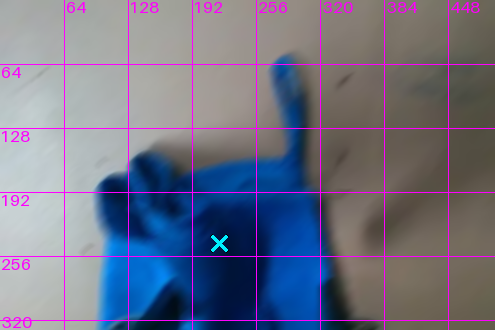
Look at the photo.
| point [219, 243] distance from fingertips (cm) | 2.8 |
